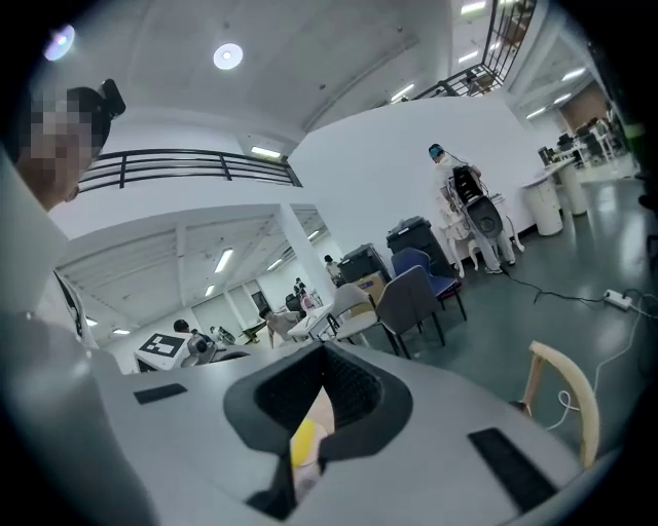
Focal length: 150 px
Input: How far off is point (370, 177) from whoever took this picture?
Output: Somewhere near 2.341 m.
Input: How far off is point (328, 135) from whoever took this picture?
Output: Somewhere near 2.442 m.
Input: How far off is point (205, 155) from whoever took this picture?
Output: Somewhere near 1.791 m.
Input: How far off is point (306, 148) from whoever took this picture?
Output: Somewhere near 2.765 m.
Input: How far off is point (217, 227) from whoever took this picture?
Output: Somewhere near 2.367 m.
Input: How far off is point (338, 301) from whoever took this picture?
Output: Somewhere near 1.730 m.
